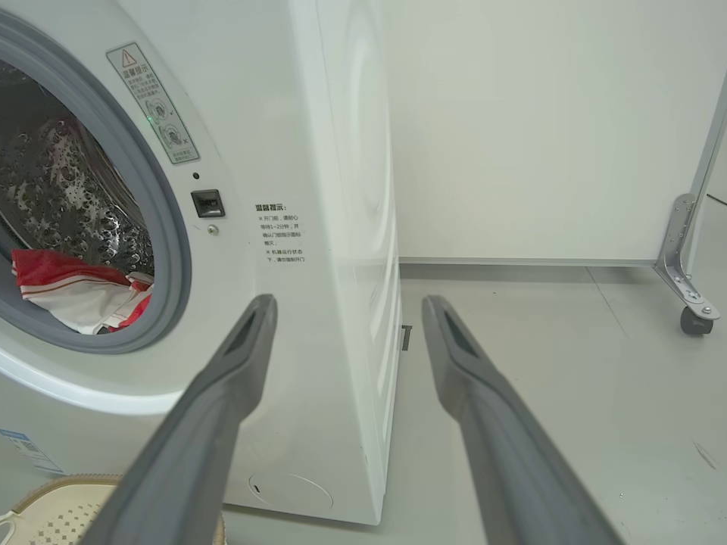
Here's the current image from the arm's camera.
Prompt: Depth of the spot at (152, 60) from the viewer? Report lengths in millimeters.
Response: 212 mm

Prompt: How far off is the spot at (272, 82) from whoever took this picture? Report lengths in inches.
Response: 7.8 in

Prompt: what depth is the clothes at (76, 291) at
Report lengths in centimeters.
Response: 41.0 cm

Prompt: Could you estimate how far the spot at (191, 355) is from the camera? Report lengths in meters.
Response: 0.359 m

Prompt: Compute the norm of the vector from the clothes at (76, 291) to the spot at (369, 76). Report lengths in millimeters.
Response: 415 mm

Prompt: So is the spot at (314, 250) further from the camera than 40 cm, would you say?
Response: no

